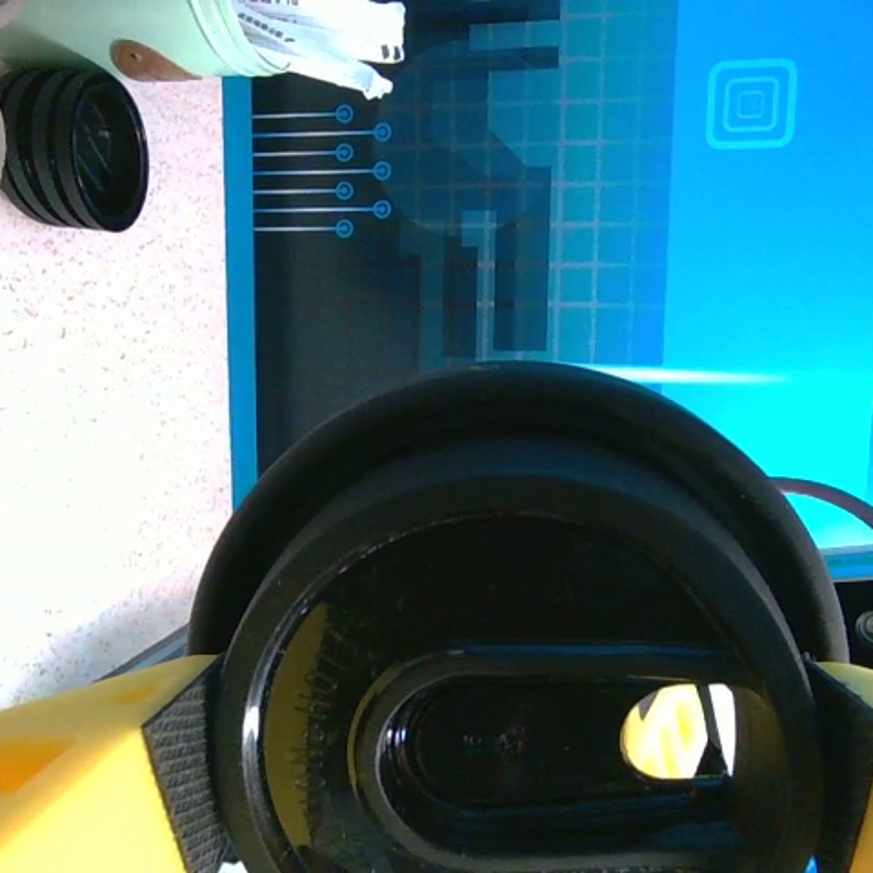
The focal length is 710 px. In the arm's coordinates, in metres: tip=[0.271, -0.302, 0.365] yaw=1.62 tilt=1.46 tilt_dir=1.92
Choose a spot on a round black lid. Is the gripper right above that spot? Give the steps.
Round black lid: pixel (504, 544)
Spot straight below the gripper: (513, 695)
Offset right in the image ≈ -0.008 m
Offset up in the image ≈ 0.023 m
Image right, in the arm's axes = (cos(yaw), sin(yaw)) = (cos(1.62), sin(1.62)) = (-0.049, 0.999)
Image up, in the arm's axes = (-sin(yaw), cos(yaw)) = (-0.999, -0.049)
Move = offset right · image right + offset up · image up = -0.008 · (-0.049, 0.999) + 0.023 · (-0.999, -0.049) = (-0.023, -0.009) m
New position = tip + move = (0.271, -0.302) + (-0.023, -0.009) = (0.248, -0.311) m
Distance to move = √((-0.023)² + (-0.009)²) = 0.025 m
Lined up (within 0.02 m)? 0.025 ≥ 0.02, so no
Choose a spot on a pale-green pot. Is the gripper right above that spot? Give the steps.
Pale-green pot: pixel (140, 33)
Spot straight below the gripper: (513, 695)
Offset right in the image ≈ 0.303 m, after correcting for the viewing angle (in raw pixels, the point is left of the landing spot)
Offset up in the image ≈ 0.202 m
Image right, in the arm's axes = (cos(yaw), sin(yaw)) = (cos(1.62), sin(1.62)) = (-0.049, 0.999)
Image up, in the arm's axes = (-sin(yaw), cos(yaw)) = (-0.999, -0.049)
Move = offset right · image right + offset up · image up = 0.303 · (-0.049, 0.999) + 0.202 · (-0.999, -0.049) = (-0.217, 0.293) m
New position = tip + move = (0.271, -0.302) + (-0.217, 0.293) = (0.054, -0.009) m
Distance to move = √((-0.217)² + 0.293²) = 0.365 m
Lined up (within 0.02 m)? 0.365 ≥ 0.02, so no
